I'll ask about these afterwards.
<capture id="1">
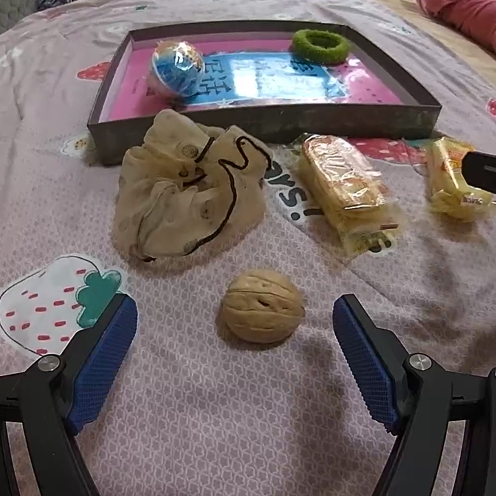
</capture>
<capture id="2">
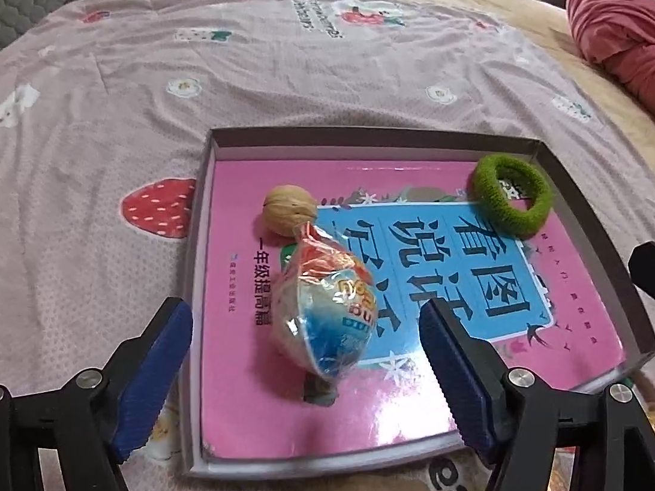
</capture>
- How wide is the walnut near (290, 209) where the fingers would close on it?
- 3.3 cm
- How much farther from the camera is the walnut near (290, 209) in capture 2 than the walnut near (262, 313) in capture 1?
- 10.1 cm
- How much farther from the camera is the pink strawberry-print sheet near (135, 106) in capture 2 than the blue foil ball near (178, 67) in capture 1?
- 8.5 cm
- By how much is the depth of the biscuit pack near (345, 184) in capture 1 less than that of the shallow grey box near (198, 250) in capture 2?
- 4.4 cm
